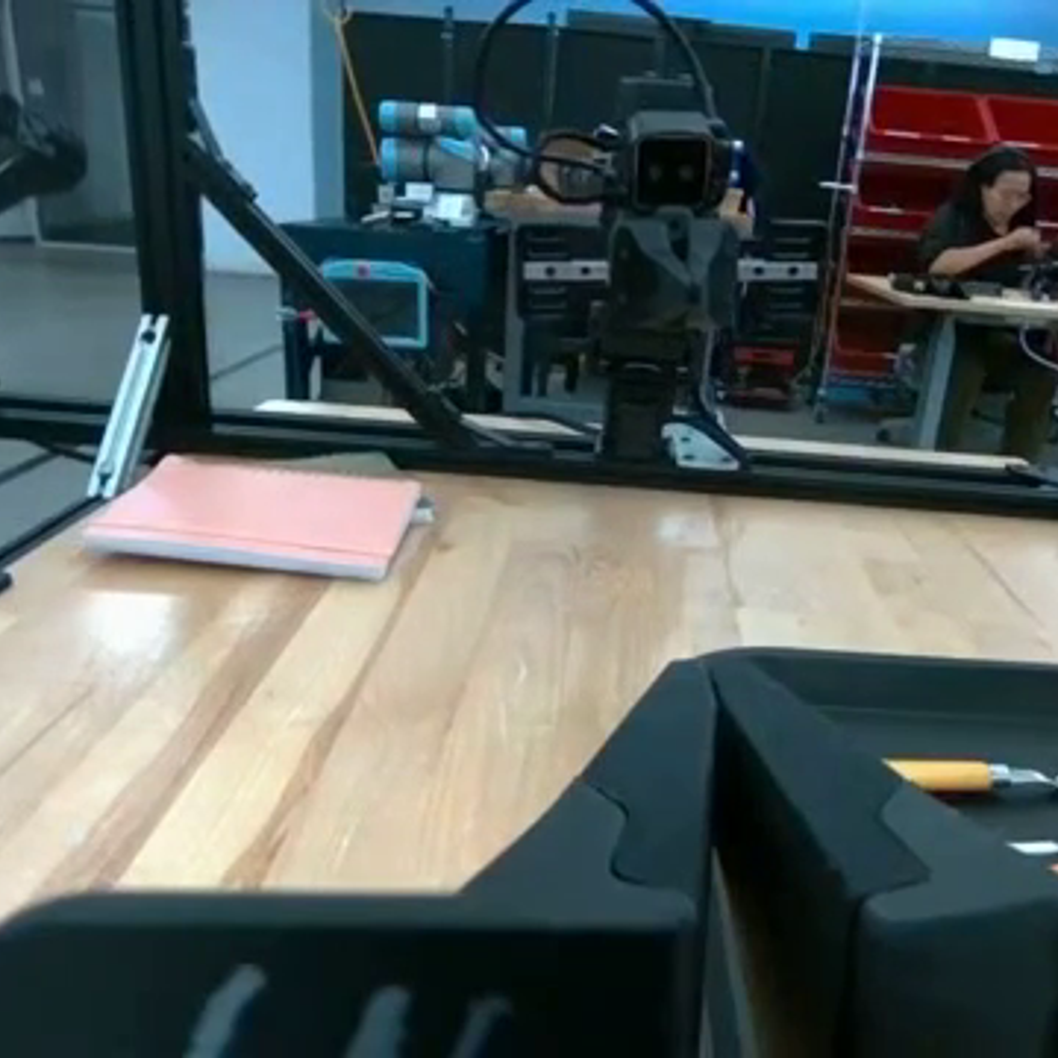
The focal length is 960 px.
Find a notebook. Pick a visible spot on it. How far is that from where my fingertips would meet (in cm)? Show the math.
Where the fingertips would meet: pixel (707, 698), depth ≈ 10.9 cm
Notebook: pixel (216, 512), depth ≈ 58.6 cm
Ahead = object depth - fingertip depth = 58.6 - 10.9 = 47.7 cm
Right of the fingertips ≈ -25.6 cm
Down from the fingertips ≈ -3.3 cm
Straight-line distance = √(ahead² + right² + down²) = √(47.7² + (-25.6)² + (-3.3)²) = 54.2 cm
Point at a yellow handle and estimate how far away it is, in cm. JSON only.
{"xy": [968, 780], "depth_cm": 38.9}
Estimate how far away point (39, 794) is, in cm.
35.4
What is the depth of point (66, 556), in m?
0.548
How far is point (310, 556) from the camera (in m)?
0.546
